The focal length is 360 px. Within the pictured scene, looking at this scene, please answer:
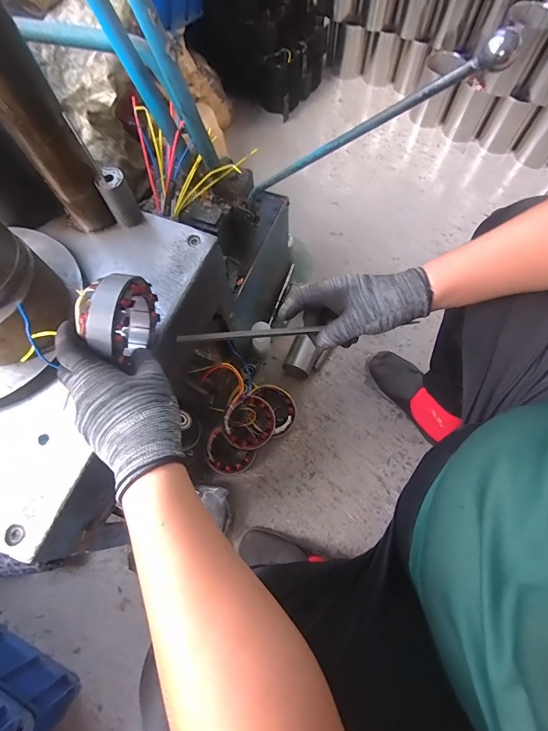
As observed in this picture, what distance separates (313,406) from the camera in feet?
2.874

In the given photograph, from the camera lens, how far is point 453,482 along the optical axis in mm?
358

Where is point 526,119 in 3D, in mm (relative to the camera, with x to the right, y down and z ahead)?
(758, -738, 1080)

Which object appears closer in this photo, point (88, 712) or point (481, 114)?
point (88, 712)

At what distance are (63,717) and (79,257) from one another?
819mm

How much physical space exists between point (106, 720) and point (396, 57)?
1.936m

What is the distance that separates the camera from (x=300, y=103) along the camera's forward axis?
128.0 centimetres

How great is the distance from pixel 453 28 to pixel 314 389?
1.265m

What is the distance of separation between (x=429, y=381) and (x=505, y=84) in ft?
3.047

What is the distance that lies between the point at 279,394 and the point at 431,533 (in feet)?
1.691

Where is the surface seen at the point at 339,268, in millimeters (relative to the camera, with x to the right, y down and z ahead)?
(186, -274, 1018)

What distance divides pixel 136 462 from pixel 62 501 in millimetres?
167

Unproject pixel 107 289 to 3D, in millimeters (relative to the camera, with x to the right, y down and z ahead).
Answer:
(-164, -76, 355)

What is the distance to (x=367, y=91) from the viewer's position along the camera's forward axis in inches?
51.80

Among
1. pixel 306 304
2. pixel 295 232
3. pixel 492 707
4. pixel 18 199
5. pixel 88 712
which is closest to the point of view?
pixel 492 707

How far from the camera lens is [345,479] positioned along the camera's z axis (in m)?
0.813

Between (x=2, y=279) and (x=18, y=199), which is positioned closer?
(x=2, y=279)

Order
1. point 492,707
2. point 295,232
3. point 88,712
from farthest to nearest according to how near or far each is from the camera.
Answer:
point 295,232 → point 88,712 → point 492,707

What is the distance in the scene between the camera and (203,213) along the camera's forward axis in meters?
0.646

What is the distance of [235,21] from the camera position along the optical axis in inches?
41.49

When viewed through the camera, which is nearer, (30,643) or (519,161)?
(30,643)

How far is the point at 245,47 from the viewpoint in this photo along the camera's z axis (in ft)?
3.616

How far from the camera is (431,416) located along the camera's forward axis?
763 mm
